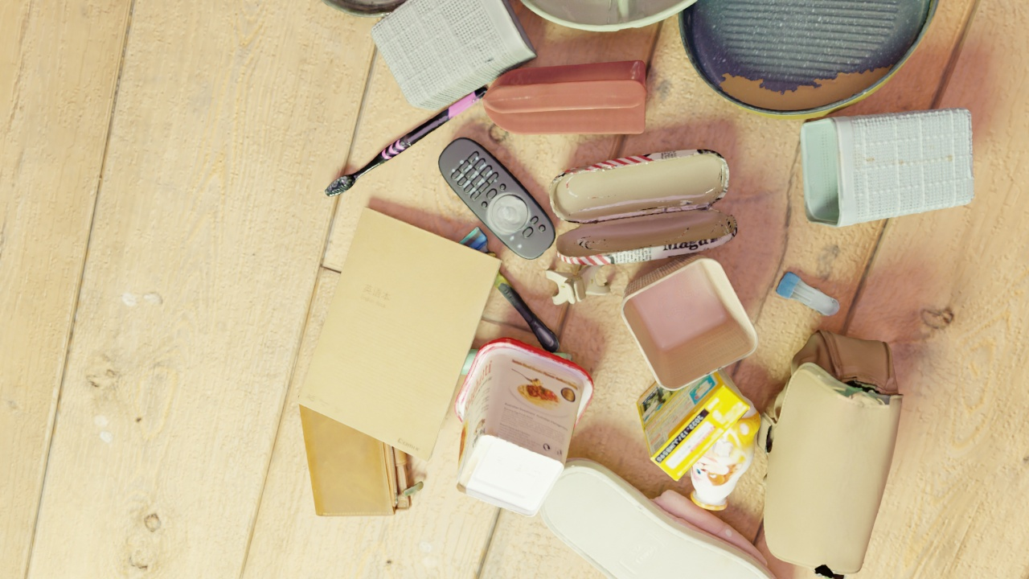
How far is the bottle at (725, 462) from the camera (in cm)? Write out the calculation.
Edges: (753, 405), (696, 505)
Physical size parallel to the image plane: about 10.9 cm
Apparent size = sqrt((753 - 696)^2 + (505 - 405)^2) = 115 px
Focal length: about 740 px
Depth = focal length * physical size / apparent size = 740 * 10.9 / 115 = 70.1 cm
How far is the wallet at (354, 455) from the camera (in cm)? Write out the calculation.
Edges: (310, 482), (423, 483)
Physical size parallel to the image plane: about 11.6 cm
Apparent size = sqrt((423 - 310)^2 + (483 - 482)^2) = 113 px
Depth = focal length * physical size / apparent size = 740 * 11.6 / 113 = 76.0 cm
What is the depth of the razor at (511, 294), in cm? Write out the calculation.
Edges: (468, 233), (559, 348)
Physical size parallel to the image plane: about 14.2 cm
Apparent size = sqrt((559 - 468)^2 + (348 - 233)^2) = 147 px
Depth = focal length * physical size / apparent size = 740 * 14.2 / 147 = 71.5 cm
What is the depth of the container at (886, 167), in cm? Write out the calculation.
Edges: (802, 174), (973, 161)
Physical size parallel to the image plane: about 14.5 cm
Apparent size = sqrt((973 - 802)^2 + (174 - 161)^2) = 171 px
Depth = focal length * physical size / apparent size = 740 * 14.5 / 171 = 62.7 cm
